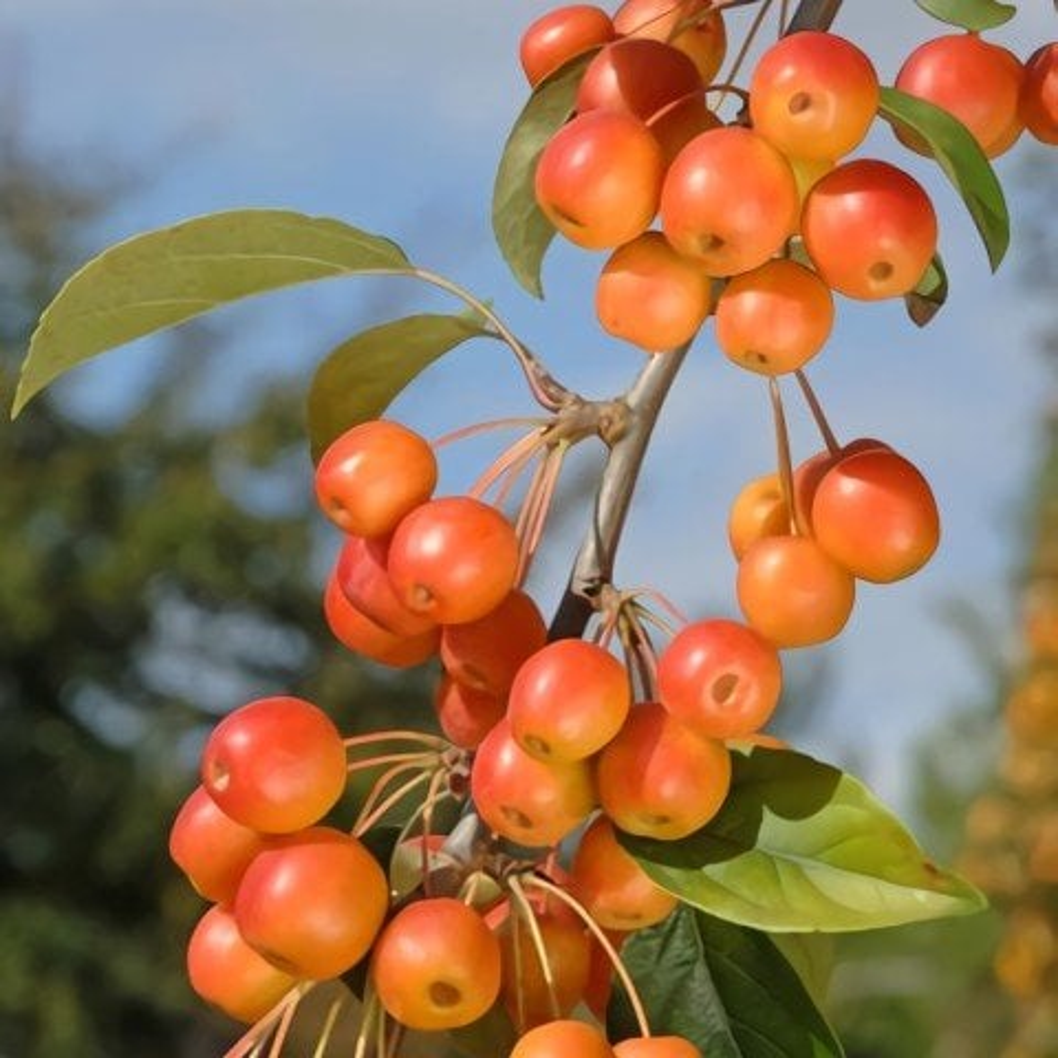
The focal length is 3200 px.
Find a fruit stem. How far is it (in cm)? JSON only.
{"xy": [602, 944], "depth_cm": 34.4}
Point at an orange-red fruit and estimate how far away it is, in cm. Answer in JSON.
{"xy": [314, 902], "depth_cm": 32.2}
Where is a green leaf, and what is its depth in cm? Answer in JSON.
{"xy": [192, 281], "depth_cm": 34.4}
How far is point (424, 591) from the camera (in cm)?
32.7
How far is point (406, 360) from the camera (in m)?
0.369
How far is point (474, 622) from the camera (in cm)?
33.3
